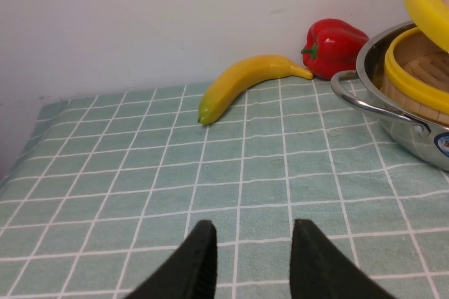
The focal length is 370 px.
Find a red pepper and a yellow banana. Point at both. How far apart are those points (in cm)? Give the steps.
Red pepper: pixel (337, 40), depth: about 47.1 cm
Yellow banana: pixel (257, 69), depth: about 51.5 cm
Offset across the image: about 10.1 cm
Depth offset = 51.5 - 47.1 = 4.4 cm
Total distance = sqrt(offset across the image^2 + depth offset^2) = sqrt(10.1^2 + 4.4^2) = 11.0 cm
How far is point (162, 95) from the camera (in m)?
0.55
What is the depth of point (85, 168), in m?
0.43
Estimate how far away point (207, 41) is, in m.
0.54
